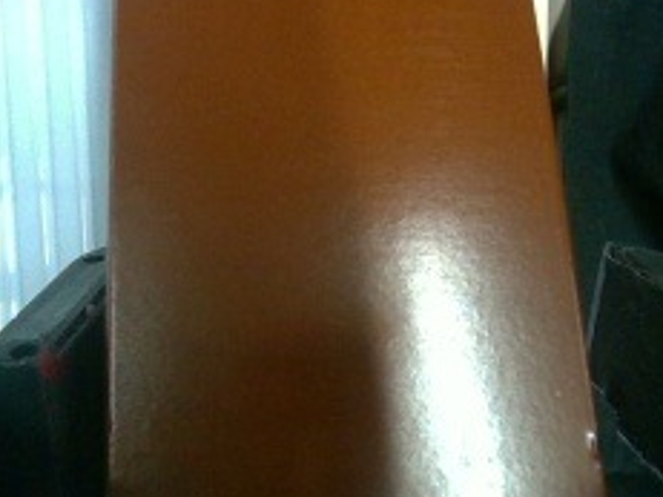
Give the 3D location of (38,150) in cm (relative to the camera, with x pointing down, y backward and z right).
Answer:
(-2.6, -16.7, -7.9)

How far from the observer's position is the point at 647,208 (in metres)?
0.269

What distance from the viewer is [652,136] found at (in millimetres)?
263

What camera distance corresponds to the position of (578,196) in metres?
0.273

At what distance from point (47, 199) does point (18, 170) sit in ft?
0.035

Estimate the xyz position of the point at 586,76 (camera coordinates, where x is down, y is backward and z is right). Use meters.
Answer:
(-0.072, -0.264, 0.107)

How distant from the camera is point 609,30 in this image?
0.257 metres

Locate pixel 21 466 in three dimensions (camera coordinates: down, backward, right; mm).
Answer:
(24, -68, -34)

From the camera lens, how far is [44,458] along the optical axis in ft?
0.221

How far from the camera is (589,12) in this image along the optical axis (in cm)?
25.6

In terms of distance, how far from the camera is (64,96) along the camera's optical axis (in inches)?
6.53

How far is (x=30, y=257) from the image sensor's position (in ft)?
0.555

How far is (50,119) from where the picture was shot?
0.545 feet
